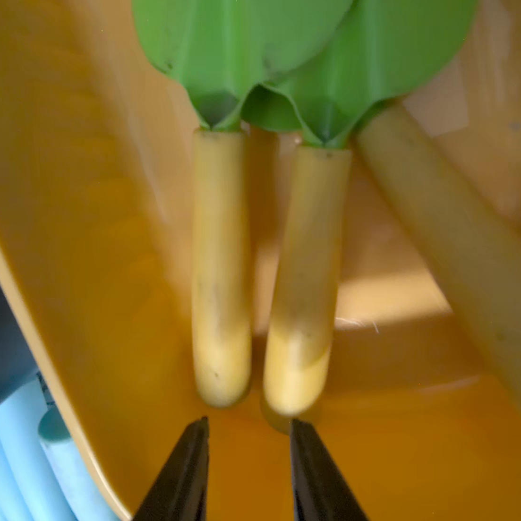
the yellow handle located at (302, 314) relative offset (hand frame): right 1.6 cm, up 2.6 cm, forward 2.4 cm
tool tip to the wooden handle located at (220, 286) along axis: 3.1 cm
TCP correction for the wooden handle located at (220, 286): left 1.2 cm, up 3.1 cm
